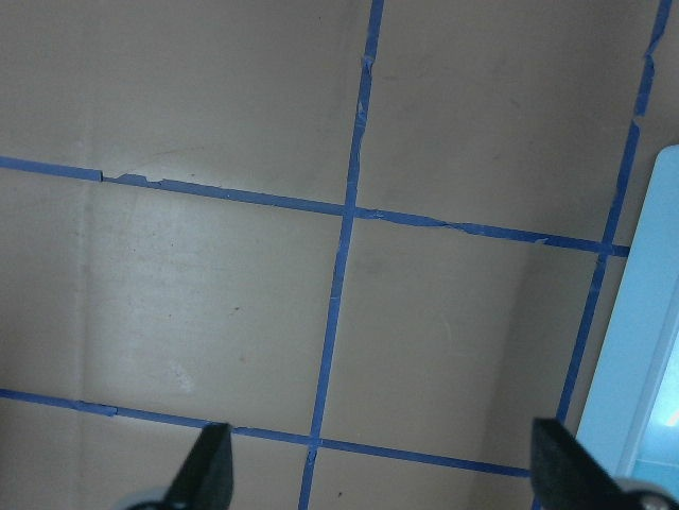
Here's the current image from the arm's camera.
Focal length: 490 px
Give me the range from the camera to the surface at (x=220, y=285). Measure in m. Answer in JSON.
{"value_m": 0.477}
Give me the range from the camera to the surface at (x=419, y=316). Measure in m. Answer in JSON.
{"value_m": 0.473}
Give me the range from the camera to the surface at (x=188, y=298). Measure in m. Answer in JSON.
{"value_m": 0.481}
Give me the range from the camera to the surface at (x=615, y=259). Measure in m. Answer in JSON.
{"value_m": 0.454}
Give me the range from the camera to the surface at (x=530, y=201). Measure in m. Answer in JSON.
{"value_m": 0.446}
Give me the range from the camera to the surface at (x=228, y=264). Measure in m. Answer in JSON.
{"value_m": 0.472}
